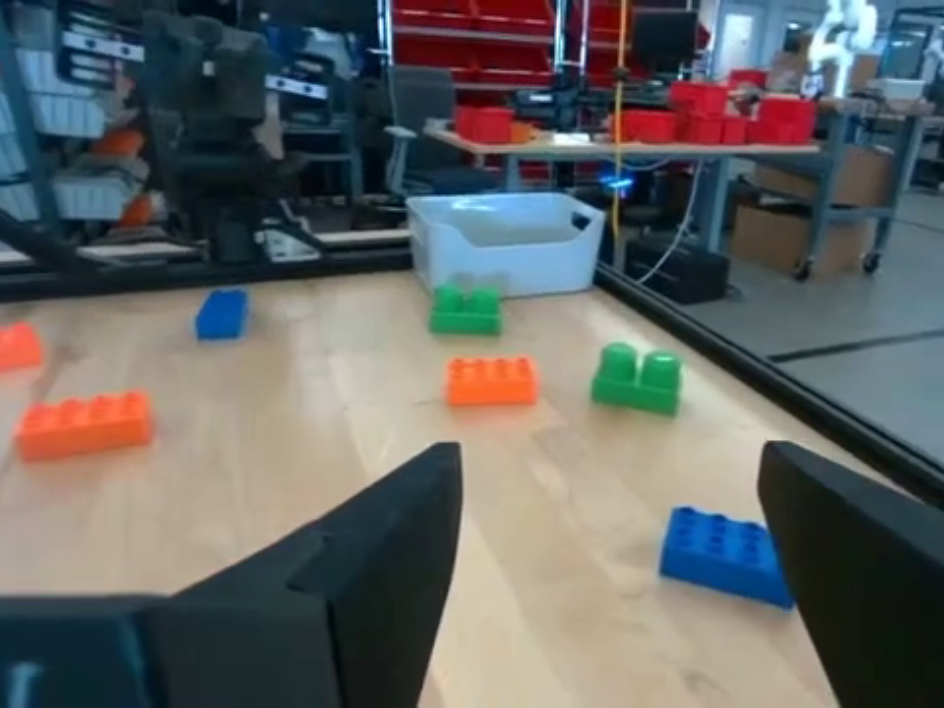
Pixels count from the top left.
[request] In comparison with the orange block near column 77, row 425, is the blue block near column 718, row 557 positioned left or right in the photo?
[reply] right
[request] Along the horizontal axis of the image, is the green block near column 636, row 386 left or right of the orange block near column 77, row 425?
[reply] right
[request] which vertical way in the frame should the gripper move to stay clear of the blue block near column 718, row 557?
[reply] up
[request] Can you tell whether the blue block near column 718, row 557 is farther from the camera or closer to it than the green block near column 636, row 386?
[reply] closer
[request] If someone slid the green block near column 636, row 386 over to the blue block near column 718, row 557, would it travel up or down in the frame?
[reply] down
